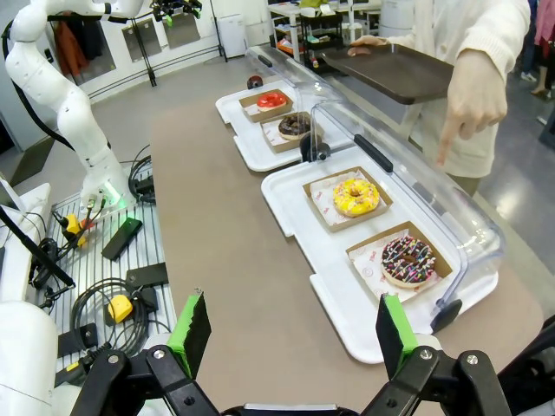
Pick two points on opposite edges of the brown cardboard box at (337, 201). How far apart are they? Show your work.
Real span: about 14.6 cm
Edge pixels: (315, 210), (379, 185)
Apparent span = sqrt((379 - 315)^2 + (210 - 185)^2) = 69 px
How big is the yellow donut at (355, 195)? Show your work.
Real span: about 9.5 cm
Edge pixels: (335, 207), (376, 187)
Apparent span = sqrt((376 - 335)^2 + (207 - 187)^2) = 46 px
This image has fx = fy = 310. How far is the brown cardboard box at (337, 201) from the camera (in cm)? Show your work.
Depth = focal length * real span / apparent span = 310 * 14.6 / 69 = 65.6 cm
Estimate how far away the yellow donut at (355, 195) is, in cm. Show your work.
Depth = focal length * real span / apparent span = 310 * 9.5 / 46 = 64.0 cm
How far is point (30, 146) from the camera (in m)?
3.256
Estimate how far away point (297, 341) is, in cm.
47.4
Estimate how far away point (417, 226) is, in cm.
58.2
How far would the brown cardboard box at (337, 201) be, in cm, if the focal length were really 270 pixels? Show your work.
Depth = focal length * real span / apparent span = 270 * 14.6 / 69 = 57.1 cm
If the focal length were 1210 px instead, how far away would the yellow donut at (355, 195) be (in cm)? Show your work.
Depth = focal length * real span / apparent span = 1210 * 9.5 / 46 = 249.9 cm
